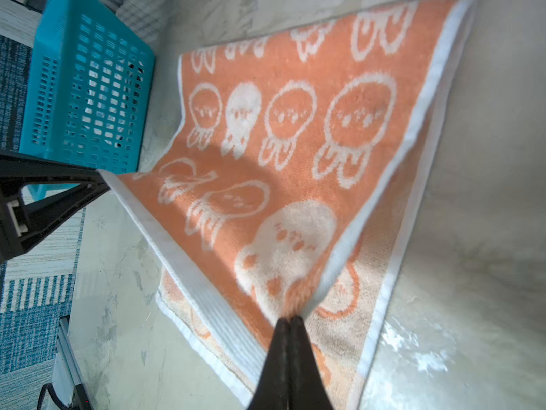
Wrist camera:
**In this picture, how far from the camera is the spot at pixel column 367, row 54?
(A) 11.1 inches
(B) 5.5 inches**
B

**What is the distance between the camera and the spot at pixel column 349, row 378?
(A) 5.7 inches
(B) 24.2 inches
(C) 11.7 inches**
A

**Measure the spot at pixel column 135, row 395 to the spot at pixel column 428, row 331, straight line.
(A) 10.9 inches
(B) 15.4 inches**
B

